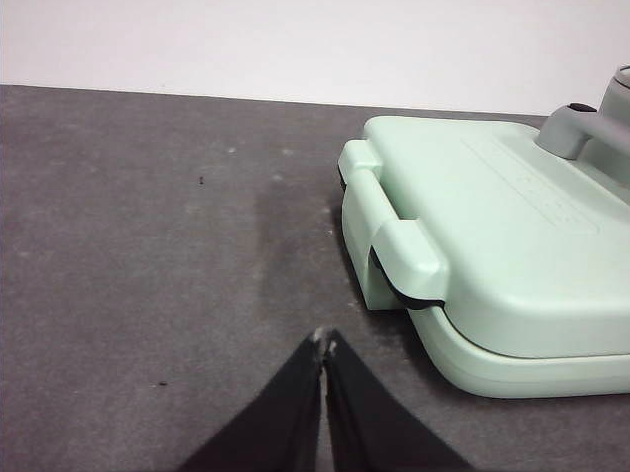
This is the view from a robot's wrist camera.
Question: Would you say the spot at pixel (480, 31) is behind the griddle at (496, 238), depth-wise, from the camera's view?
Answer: Yes.

